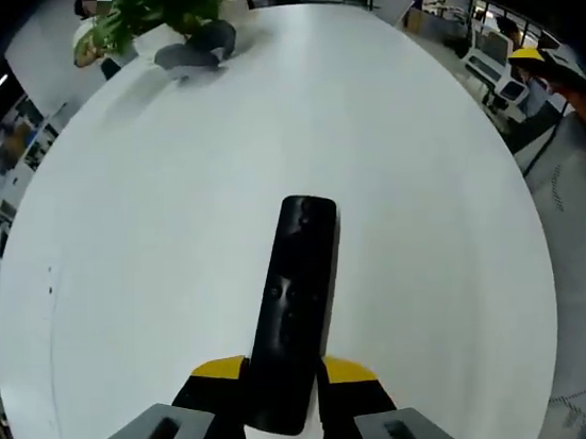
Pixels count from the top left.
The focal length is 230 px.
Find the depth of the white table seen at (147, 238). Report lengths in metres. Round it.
0.16 metres.

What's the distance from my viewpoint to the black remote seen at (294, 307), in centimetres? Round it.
11 centimetres.

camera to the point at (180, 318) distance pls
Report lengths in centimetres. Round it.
13 centimetres.

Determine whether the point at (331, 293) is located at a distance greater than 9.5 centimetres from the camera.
Yes.

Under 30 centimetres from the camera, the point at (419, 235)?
Yes.

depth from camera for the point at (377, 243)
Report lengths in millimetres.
147 millimetres.

